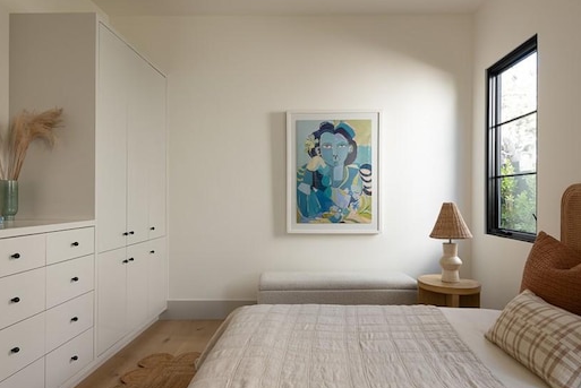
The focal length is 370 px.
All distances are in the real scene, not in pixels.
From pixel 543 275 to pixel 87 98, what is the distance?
2742 mm

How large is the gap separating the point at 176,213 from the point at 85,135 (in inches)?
49.9

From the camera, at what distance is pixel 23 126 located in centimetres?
234

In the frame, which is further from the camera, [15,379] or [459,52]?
[459,52]

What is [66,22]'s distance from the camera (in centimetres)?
244

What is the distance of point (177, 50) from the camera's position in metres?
3.59

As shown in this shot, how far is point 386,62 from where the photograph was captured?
3.54m

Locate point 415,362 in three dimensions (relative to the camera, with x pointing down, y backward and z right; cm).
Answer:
(61, -134, 45)

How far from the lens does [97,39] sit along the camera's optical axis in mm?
2456

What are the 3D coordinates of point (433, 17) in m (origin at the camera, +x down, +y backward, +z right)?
(-1.66, -3.54, 1.34)

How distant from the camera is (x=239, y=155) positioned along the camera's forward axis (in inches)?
140

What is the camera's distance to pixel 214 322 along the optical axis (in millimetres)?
3474

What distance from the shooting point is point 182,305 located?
3.55 metres

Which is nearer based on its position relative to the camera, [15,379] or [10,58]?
[15,379]

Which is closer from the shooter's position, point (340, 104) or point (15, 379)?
point (15, 379)

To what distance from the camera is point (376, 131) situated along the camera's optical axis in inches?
138

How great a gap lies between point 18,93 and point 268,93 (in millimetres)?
1926

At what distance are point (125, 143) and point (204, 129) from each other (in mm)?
884

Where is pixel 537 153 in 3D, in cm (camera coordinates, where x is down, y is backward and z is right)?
(-27, -248, 165)

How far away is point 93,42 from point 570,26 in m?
2.90

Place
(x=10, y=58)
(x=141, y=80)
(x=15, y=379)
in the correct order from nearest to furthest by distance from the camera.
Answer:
1. (x=15, y=379)
2. (x=10, y=58)
3. (x=141, y=80)

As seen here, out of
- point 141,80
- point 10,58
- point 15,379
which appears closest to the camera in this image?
point 15,379

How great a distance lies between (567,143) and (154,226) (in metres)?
3.07
